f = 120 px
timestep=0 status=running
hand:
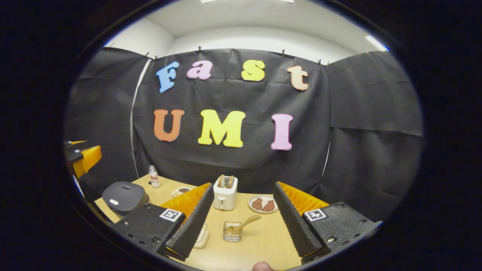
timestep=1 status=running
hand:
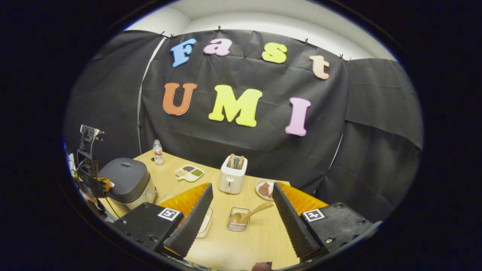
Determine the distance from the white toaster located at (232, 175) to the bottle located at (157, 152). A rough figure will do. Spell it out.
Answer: Fifty-three centimetres
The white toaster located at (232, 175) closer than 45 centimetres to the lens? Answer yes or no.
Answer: No
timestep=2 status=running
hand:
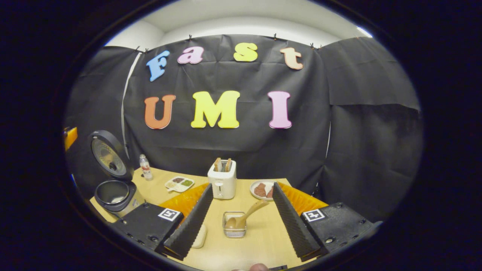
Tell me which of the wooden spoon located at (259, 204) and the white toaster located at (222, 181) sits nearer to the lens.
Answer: The wooden spoon
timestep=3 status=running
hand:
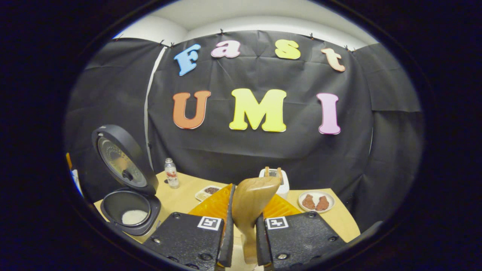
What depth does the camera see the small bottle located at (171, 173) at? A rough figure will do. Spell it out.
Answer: Fifty-four centimetres
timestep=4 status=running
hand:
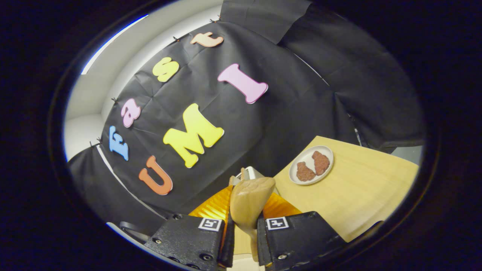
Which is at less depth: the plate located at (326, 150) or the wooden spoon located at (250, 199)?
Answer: The wooden spoon
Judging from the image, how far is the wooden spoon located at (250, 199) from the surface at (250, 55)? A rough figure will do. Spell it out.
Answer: Eighty-seven centimetres
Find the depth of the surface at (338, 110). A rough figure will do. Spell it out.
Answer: Sixty-three centimetres
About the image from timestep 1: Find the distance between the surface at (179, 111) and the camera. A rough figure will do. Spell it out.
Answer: Eighty-eight centimetres
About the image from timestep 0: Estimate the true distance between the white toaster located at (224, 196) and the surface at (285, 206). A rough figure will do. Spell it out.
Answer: Fifty-six centimetres
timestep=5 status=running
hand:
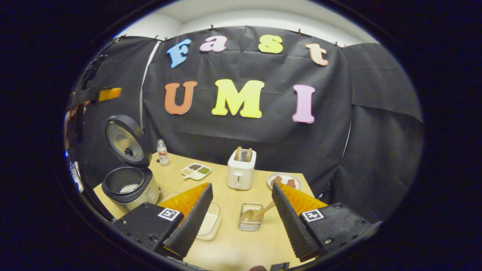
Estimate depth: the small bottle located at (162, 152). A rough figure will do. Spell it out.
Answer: Sixty-five centimetres
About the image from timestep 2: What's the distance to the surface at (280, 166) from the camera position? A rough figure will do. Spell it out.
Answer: Eighty-seven centimetres
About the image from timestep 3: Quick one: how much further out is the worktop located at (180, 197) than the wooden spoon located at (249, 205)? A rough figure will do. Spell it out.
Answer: Forty-one centimetres
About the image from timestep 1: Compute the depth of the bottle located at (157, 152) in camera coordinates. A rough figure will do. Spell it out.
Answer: Sixty-five centimetres
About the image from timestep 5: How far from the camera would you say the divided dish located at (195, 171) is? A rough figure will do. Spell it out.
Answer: Sixty-eight centimetres
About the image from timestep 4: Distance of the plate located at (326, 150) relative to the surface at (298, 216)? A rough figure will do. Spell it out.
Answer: Forty-six centimetres
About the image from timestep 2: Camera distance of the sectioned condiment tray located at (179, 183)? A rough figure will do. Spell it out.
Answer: Sixty-two centimetres
